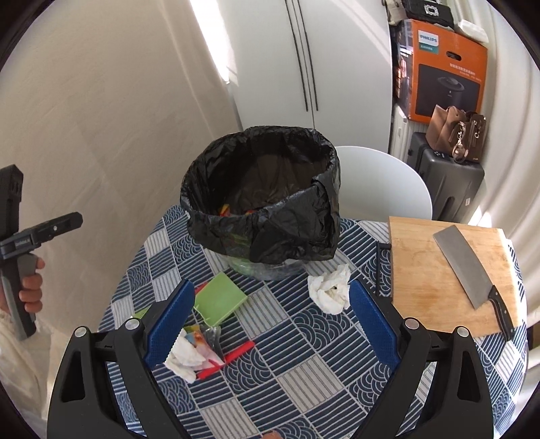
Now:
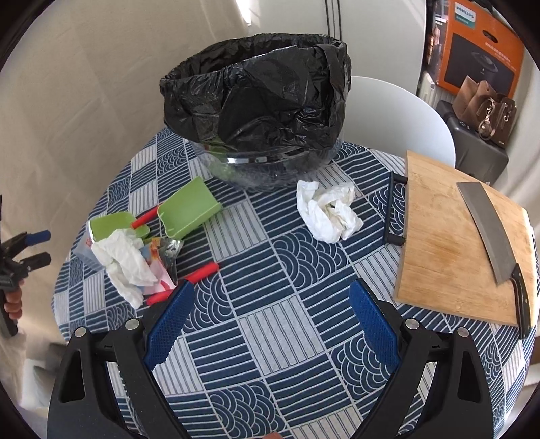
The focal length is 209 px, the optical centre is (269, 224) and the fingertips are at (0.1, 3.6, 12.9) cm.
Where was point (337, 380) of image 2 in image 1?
[356, 405]
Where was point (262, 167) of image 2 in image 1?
[279, 268]
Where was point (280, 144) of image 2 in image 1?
[295, 258]
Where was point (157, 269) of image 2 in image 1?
[204, 351]
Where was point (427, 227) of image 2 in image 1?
[410, 284]
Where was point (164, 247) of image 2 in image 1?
[204, 332]
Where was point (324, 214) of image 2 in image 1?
[329, 296]
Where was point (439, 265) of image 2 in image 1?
[422, 311]
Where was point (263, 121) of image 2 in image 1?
[281, 244]
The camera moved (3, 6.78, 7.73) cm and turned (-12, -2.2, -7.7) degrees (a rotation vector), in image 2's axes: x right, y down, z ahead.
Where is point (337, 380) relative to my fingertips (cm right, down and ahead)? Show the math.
In image 1: (356, 405)
Lens distortion: too large to triangulate
Estimated depth ≈ 16.4 cm
Right of the camera ≈ 7.2 cm
Down from the camera ≈ 16.4 cm
Offset = (right, down, depth) − fingertips = (7.2, 16.4, 16.4) − (0.1, 3.6, 12.9) = (7.1, 12.8, 3.5) cm
If I closed now, would that point be between the fingertips? no
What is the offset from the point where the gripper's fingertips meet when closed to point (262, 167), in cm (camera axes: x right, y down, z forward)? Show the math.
In image 1: (279, 268)
Lens distortion: small
Without the rotation = (279, 268) rotated by (12, 2.2, 7.7) degrees = (284, 225)
Parallax in y = 225 − 167 = 58 px
Pixels from centre = 225 − 224 = 1 px
Depth = (focal length × move down − pixels from centre × move ahead) ÷ parallax = (209 × 6.78 − 1 × 7.73) ÷ 58 = (1417.02 − 7.73) ÷ 58 = 1409.29 ÷ 58 = 24.3 cm
Right of the camera ≈ -0.8 cm
Down from the camera ≈ -6.8 cm
Offset = (right, down, depth) − fingertips = (-0.8, -6.8, 24.3) − (0.1, 3.6, 12.9) = (-0.9, -10.4, 11.4) cm
If I closed now, would that point be between the fingertips? no
